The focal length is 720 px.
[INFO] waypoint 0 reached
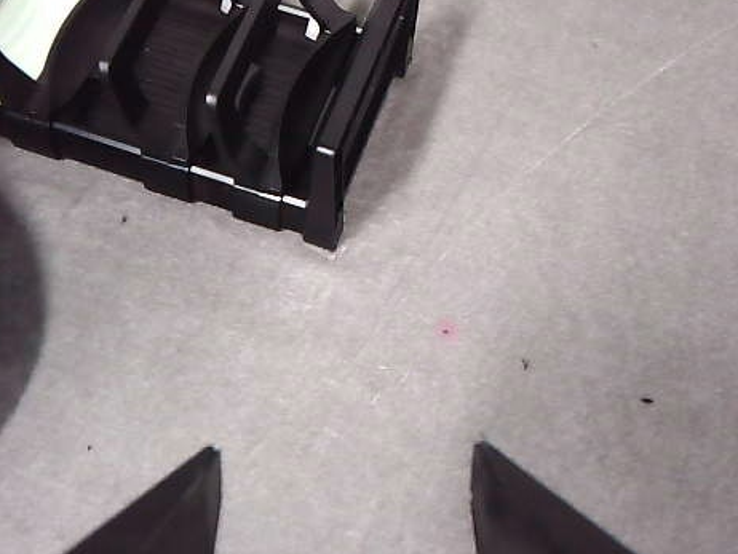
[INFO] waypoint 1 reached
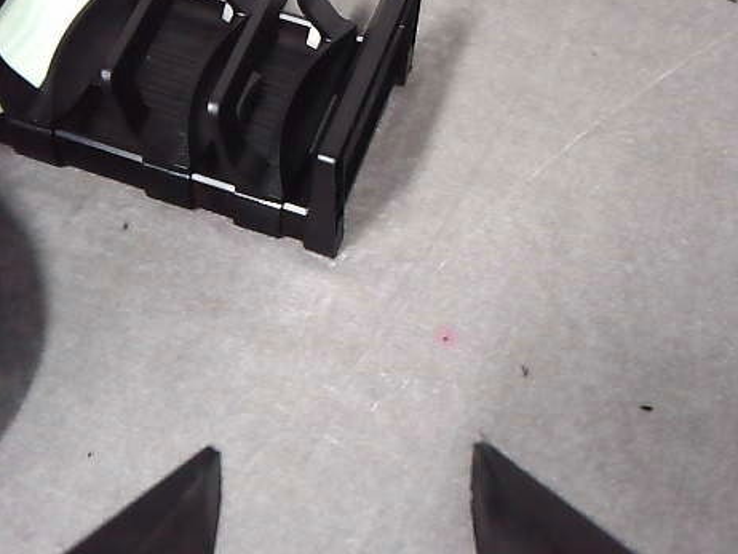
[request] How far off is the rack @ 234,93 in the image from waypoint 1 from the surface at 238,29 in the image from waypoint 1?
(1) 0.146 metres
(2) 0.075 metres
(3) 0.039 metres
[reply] (2)
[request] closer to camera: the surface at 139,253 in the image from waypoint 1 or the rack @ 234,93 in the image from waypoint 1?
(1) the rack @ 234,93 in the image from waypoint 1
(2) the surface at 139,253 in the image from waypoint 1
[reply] (1)
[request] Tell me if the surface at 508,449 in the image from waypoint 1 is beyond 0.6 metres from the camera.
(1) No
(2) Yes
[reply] (1)
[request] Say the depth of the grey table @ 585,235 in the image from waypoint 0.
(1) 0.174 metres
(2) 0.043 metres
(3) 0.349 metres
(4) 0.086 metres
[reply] (3)
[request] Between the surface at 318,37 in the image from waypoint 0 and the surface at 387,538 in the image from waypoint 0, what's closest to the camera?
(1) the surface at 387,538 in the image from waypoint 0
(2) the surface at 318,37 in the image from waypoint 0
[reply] (1)
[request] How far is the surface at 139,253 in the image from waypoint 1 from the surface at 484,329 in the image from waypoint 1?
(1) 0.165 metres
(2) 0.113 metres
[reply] (1)
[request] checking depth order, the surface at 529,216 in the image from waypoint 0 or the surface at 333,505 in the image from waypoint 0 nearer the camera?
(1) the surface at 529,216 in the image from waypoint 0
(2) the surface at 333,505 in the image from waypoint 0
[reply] (2)
